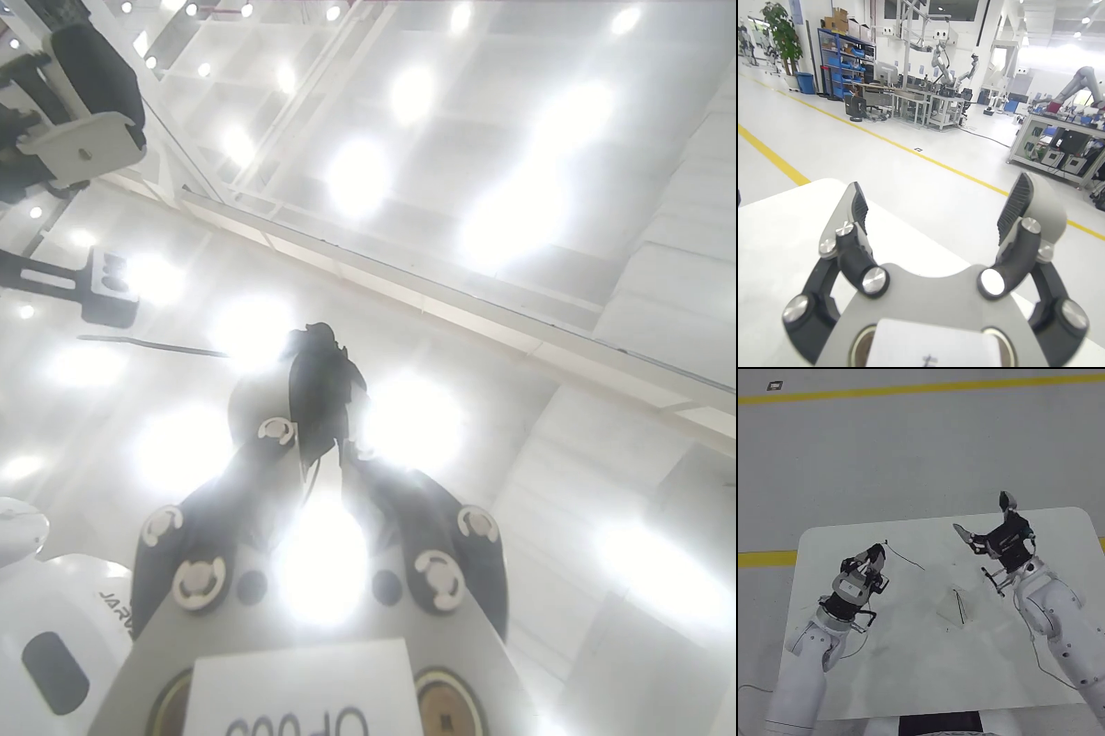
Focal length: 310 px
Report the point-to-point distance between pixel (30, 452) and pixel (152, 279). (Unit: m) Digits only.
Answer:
3.94
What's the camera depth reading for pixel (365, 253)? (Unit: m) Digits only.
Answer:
5.53
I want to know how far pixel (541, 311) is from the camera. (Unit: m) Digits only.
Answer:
5.14
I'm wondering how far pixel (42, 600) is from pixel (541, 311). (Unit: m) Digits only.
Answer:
5.77
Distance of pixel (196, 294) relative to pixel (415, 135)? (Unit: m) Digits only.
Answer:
5.09
